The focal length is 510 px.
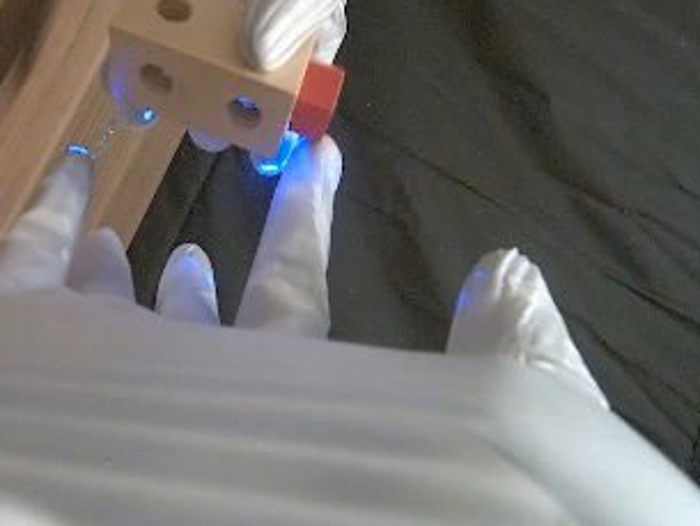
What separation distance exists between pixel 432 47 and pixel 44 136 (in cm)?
61.5

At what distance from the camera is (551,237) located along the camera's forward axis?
0.796m

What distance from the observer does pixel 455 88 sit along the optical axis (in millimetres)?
776

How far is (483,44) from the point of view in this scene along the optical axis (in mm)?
795

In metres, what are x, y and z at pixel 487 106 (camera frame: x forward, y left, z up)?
(0.788, -0.186, 0.207)

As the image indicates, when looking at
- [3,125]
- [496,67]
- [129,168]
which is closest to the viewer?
[3,125]

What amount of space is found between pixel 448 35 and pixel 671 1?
1.152 ft

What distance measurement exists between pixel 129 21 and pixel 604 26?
87.7cm

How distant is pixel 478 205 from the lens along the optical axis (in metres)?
0.765

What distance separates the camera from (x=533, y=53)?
815 mm

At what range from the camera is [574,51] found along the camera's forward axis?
0.834 metres

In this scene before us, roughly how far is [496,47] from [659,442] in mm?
542

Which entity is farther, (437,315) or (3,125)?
(437,315)

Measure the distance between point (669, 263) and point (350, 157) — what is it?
18.58 inches

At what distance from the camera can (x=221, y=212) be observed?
64.9cm

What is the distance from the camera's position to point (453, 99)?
77.3cm

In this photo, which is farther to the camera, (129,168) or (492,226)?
(492,226)

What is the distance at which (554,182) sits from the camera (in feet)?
2.646

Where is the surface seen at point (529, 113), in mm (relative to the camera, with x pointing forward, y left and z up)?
(805, -244, 199)

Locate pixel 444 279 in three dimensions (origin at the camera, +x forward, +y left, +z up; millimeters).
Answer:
(737, -117, -19)

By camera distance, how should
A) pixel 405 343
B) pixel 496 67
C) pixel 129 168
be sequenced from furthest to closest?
pixel 496 67 → pixel 405 343 → pixel 129 168

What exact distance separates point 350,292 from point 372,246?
0.219ft
